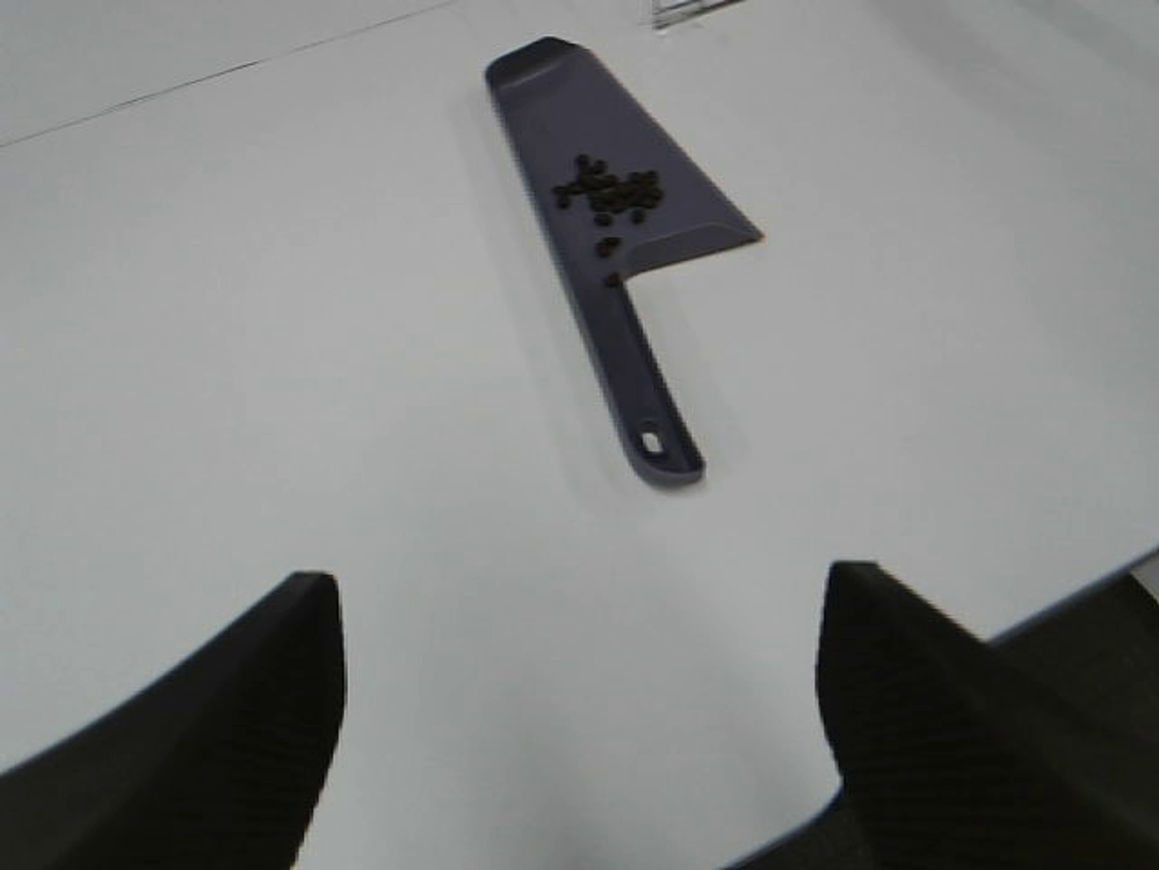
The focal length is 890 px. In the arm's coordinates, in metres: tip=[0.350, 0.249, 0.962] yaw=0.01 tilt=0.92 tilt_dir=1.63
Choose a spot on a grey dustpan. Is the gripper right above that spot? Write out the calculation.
Grey dustpan: at (623, 245)
Where the gripper would land: (601, 833)
Offset right in the image ~ 0.016 m
Offset up in the image ~ 0.293 m
Image right, in the arm's axes = (cos(yaw), sin(yaw)) = (cos(0.01), sin(0.01)) = (1.000, 0.010)
Image up, in the arm's axes = (-sin(yaw), cos(yaw)) = (-0.010, 1.000)
Move = offset right * image right + offset up * image up = 0.016 * (1.000, 0.010) + 0.293 * (-0.010, 1.000) = (0.013, 0.293) m
New position = tip + move = (0.350, 0.249) + (0.013, 0.293) = (0.363, 0.542) m
Length of the move = sqrt(0.013**2 + 0.293**2) = 0.293 m
Lined up (within 0.02 m)? 0.293 >= 0.02, so no
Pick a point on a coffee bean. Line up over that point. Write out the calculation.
Coffee bean: at (613, 191)
Where the gripper would land: (601, 833)
Offset right in the image ~ 0.011 m
Offset up in the image ~ 0.331 m
Image right, in the arm's axes = (cos(yaw), sin(yaw)) = (cos(0.01), sin(0.01)) = (1.000, 0.010)
Image up, in the arm's axes = (-sin(yaw), cos(yaw)) = (-0.010, 1.000)
Move = offset right * image right + offset up * image up = 0.011 * (1.000, 0.010) + 0.331 * (-0.010, 1.000) = (0.008, 0.331) m
New position = tip + move = (0.350, 0.249) + (0.008, 0.331) = (0.358, 0.580) m
Length of the move = sqrt(0.008**2 + 0.331**2) = 0.331 m
Lined up already (within 0.02 m)? 0.331 >= 0.02, so no
